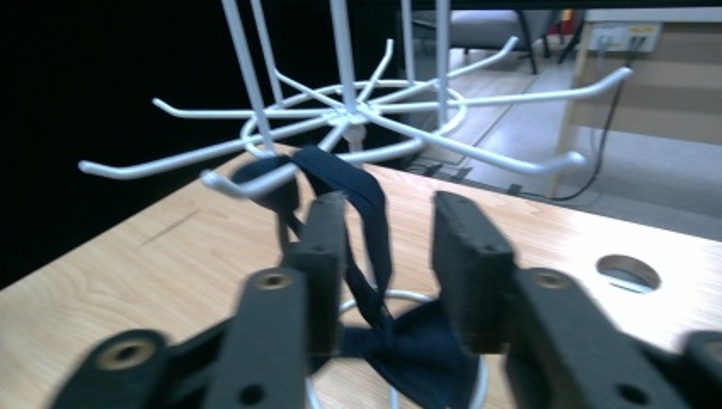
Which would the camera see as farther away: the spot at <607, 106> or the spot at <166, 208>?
The spot at <607, 106>

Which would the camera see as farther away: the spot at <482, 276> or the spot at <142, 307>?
The spot at <142, 307>

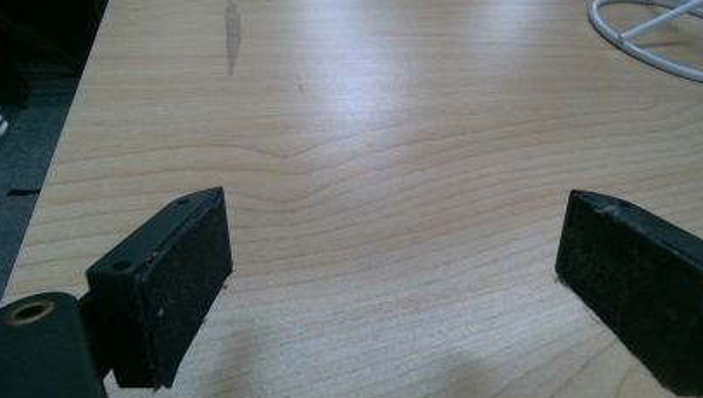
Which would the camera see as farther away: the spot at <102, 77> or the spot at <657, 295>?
The spot at <102, 77>

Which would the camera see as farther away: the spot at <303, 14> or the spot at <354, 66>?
The spot at <303, 14>

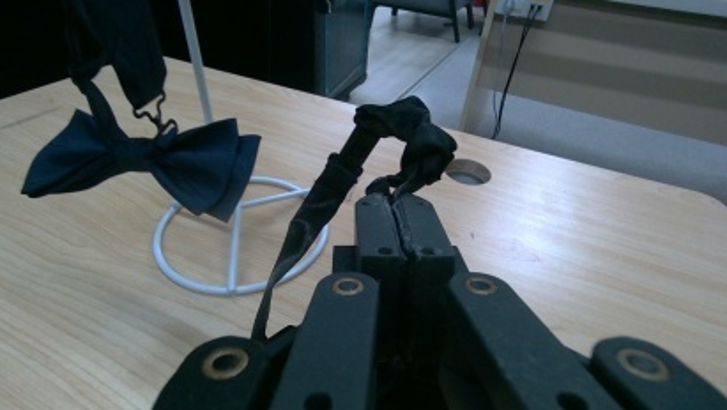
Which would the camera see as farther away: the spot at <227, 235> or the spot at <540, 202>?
The spot at <540, 202>

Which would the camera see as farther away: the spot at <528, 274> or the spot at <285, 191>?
The spot at <285, 191>

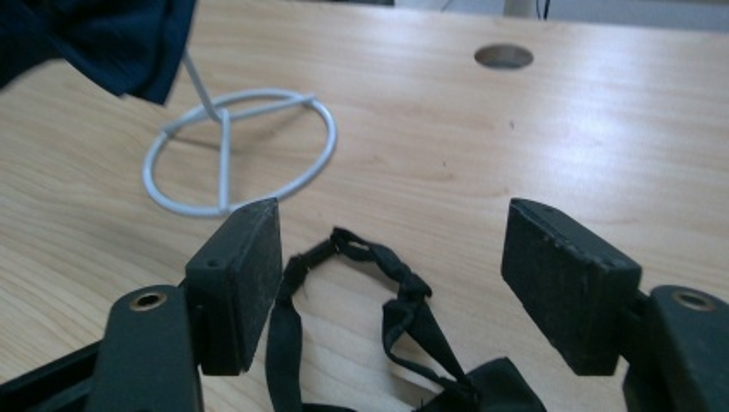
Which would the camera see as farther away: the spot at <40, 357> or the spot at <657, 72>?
The spot at <657, 72>

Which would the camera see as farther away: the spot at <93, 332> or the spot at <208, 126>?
The spot at <208, 126>

